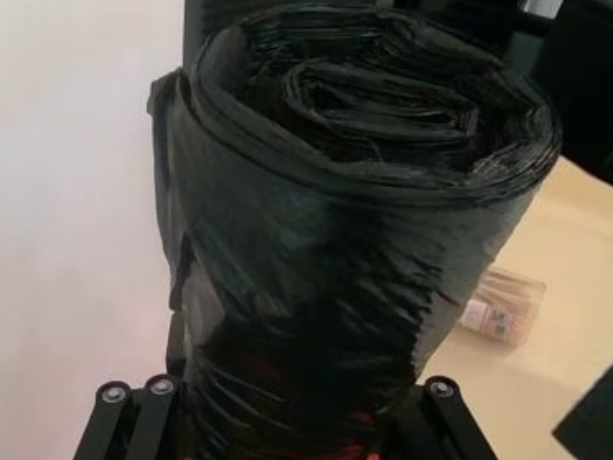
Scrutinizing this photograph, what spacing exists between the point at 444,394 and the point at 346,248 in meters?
0.072

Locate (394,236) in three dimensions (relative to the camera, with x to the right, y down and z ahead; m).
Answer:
(0.012, 0.001, 0.091)

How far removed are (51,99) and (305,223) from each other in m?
0.158

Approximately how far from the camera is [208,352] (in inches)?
4.73

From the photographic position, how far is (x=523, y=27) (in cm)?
12.0

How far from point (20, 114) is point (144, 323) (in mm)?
126

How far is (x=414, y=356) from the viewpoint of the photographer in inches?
4.45

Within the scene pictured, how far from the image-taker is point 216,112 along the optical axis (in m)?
0.093

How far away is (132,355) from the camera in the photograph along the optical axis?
300 mm

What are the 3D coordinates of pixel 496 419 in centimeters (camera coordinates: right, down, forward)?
(12.5, 12.5, 43.2)

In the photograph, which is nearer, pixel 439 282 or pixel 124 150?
pixel 439 282

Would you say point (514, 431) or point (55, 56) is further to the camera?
point (514, 431)

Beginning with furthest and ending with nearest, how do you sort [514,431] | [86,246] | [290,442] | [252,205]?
[514,431], [86,246], [290,442], [252,205]

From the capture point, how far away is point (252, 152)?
0.089 meters

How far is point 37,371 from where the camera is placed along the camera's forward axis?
245mm

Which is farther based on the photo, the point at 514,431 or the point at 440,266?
the point at 514,431

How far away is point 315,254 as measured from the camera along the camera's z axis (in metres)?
0.093

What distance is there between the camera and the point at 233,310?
10.7 cm

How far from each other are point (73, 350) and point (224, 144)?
0.200 m

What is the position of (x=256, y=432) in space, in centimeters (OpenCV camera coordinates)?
(-1.0, 4.0, 12.5)

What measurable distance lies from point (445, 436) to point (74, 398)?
7.31 inches

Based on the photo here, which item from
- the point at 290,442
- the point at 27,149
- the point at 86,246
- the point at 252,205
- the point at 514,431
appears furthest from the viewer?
the point at 514,431

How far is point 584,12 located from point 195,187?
6.1 cm
